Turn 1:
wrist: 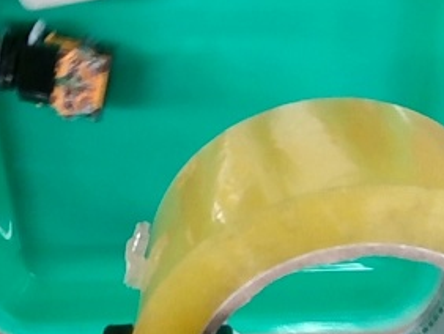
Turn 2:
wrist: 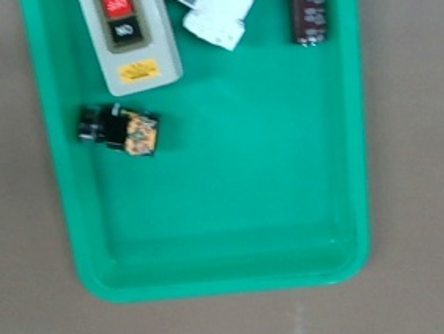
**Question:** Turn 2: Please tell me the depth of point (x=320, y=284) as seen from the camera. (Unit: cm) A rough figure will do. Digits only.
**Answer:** 56

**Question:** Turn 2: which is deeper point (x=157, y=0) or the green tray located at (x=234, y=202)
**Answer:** green tray located at (x=234, y=202)

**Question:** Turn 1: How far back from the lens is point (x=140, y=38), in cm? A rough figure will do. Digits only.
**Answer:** 30

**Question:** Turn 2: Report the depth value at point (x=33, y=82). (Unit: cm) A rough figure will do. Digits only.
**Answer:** 53

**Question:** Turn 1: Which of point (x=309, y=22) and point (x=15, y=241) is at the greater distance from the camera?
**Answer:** point (x=15, y=241)

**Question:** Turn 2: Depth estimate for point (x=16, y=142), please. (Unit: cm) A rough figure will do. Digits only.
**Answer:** 55

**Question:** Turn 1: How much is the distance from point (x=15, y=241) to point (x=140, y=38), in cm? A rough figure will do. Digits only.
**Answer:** 14

